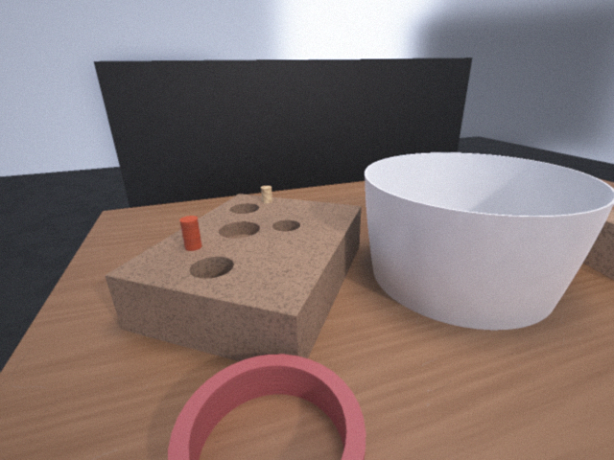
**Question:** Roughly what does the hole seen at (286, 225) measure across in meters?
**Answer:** 0.027 meters.

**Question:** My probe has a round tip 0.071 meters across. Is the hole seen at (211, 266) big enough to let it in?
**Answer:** No.

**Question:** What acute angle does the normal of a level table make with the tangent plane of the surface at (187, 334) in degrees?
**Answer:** 0 degrees.

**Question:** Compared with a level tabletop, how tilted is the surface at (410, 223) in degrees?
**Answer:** 84 degrees.

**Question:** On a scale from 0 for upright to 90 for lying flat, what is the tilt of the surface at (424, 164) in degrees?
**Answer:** 4 degrees.

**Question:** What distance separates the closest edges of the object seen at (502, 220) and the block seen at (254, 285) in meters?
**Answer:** 0.013 meters.

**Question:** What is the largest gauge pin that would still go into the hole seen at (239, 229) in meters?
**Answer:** 0.038 meters.

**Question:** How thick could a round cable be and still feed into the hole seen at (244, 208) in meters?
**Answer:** 0.032 meters.

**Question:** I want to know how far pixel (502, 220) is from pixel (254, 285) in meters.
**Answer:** 0.165 meters.

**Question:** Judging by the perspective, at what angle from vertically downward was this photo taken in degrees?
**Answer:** 66 degrees.

